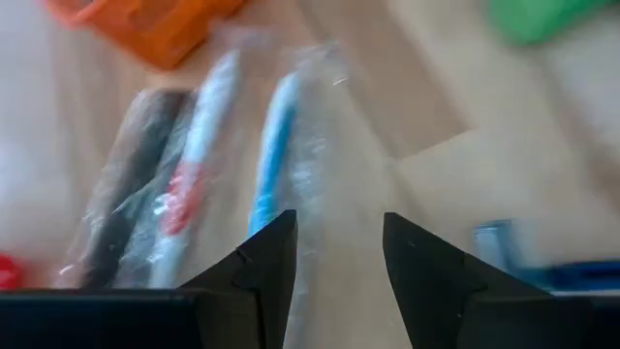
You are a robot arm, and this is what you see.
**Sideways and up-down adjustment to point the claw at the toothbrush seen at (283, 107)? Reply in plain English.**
Slide 0.9 inches left and 1.5 inches up.

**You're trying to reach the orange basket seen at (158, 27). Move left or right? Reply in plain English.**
Left, no doubt.

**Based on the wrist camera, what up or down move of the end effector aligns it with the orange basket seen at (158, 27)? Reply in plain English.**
2.8 inches up in the tool frame.

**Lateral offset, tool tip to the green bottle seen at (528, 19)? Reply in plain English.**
3.0 inches right, approximately.

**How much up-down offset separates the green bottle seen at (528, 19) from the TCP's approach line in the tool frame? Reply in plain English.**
Shift 2.8 inches up to line up.

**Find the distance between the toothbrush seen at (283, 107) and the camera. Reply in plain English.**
The camera is 5.0 inches from the toothbrush seen at (283, 107).

